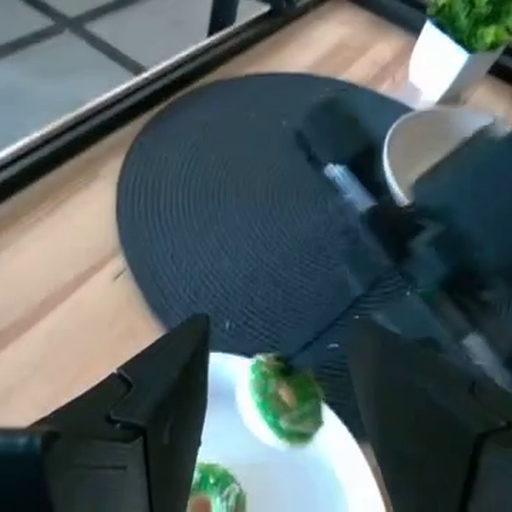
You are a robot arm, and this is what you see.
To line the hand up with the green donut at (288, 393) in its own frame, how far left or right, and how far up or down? Right by 0.8 centimeters, down by 7.8 centimeters.
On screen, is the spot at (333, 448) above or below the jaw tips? Below.
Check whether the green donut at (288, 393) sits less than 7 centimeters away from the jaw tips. No.
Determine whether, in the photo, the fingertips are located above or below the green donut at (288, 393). Above.
